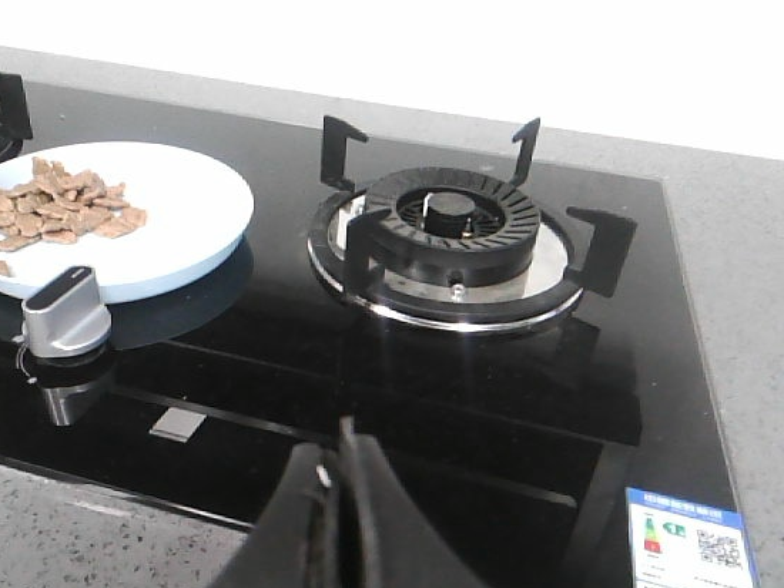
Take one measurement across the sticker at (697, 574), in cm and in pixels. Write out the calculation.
Actual size ≈ 4.8 cm
Edges: (634, 580), (751, 570)
Size in pixels = √((751 - 634)² + (580 - 570)²) = 117 px
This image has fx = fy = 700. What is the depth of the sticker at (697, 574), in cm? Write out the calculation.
Depth = focal length × actual size / size in pixels = 700 × 4.8 / 117 = 28.7 cm
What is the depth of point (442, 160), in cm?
58.6
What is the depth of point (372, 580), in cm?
7.4
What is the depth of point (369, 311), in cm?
39.6
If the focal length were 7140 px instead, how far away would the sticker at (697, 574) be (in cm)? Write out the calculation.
Depth = focal length × actual size / size in pixels = 7140 × 4.8 / 117 = 292.9 cm
